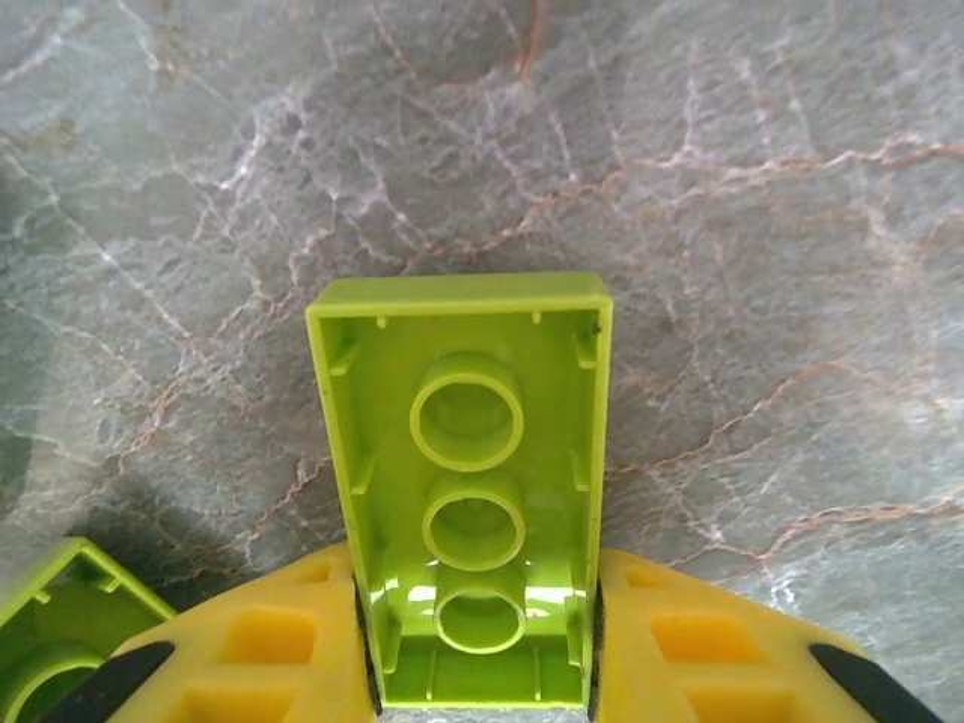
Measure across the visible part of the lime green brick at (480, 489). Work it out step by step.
Actual size ≈ 3.2 cm
Opposite edges: (339, 489), (600, 489)
Size in the image = 600 − 339 = 261 px
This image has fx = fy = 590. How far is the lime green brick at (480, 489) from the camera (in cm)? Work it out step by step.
Distance = focal length × actual size ÷ size in the image = 590 × 3.2 ÷ 261 = 7.2 cm
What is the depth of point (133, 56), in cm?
6.5
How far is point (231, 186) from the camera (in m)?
0.070
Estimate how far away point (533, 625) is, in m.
0.091
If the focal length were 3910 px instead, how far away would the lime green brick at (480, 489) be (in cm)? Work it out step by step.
Distance = focal length × actual size ÷ size in the image = 3910 × 3.2 ÷ 261 = 47.9 cm
